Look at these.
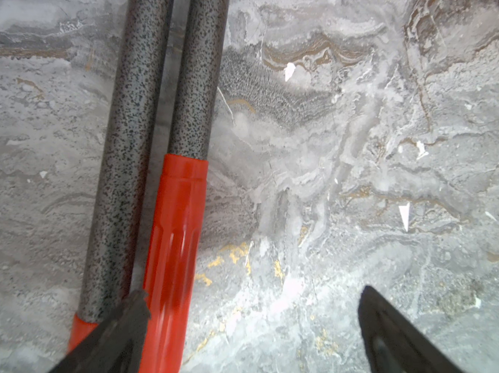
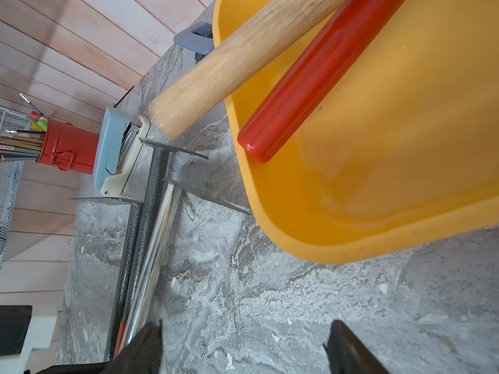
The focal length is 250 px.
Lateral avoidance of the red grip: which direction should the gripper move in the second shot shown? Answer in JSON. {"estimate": "left"}
